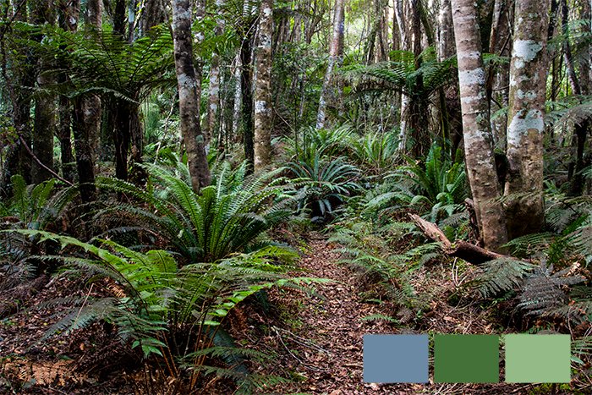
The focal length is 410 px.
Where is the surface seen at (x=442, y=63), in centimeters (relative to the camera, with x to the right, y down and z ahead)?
(224, -204, 623)

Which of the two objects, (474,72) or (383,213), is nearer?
(474,72)

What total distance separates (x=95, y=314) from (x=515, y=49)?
4.12m

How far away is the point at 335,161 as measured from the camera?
26.3ft

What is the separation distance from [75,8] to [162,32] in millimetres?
1619

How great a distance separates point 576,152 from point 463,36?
9.30ft

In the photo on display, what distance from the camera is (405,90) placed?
24.0 ft

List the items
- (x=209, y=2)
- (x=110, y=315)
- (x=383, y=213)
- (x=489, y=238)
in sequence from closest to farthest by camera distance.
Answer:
1. (x=110, y=315)
2. (x=489, y=238)
3. (x=383, y=213)
4. (x=209, y=2)

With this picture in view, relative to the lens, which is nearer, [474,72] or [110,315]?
[110,315]

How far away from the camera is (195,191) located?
4348 mm

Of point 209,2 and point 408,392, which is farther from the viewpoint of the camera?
point 209,2

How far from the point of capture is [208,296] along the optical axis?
2.03m

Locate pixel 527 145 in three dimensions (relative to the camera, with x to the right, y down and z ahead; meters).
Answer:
(2.14, -0.49, 3.78)

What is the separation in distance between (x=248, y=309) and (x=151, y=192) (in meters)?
1.37

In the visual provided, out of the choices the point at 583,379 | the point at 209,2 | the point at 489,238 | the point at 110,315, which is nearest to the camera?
the point at 110,315

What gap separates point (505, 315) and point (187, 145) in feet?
10.9

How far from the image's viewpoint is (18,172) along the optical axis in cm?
645

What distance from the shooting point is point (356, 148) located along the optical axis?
8.67 meters

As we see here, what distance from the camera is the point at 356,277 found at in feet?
14.4

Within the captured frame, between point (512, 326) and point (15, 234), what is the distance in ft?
14.3

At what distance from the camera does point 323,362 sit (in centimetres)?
281

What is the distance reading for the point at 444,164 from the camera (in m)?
5.80

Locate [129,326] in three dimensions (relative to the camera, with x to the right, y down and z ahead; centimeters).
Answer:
(-82, 63, 201)
